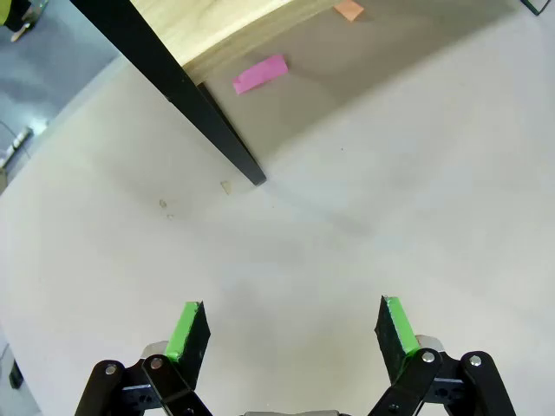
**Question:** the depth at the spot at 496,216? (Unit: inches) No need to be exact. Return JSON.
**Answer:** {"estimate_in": 9}

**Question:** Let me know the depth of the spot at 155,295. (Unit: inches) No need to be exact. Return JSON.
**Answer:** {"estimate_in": 10}

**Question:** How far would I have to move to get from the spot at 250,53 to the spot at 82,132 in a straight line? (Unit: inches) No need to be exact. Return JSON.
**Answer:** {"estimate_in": 8}

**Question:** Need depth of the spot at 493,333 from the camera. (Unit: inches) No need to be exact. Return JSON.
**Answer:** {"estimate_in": 8}

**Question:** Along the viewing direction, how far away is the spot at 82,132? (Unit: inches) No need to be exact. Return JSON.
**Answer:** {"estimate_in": 11}

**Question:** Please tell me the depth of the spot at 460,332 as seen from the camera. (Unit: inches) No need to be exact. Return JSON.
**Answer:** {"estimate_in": 8}

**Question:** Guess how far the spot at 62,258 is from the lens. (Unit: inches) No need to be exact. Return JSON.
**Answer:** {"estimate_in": 11}

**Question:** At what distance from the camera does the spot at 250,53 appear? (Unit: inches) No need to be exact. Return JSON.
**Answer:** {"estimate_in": 11}

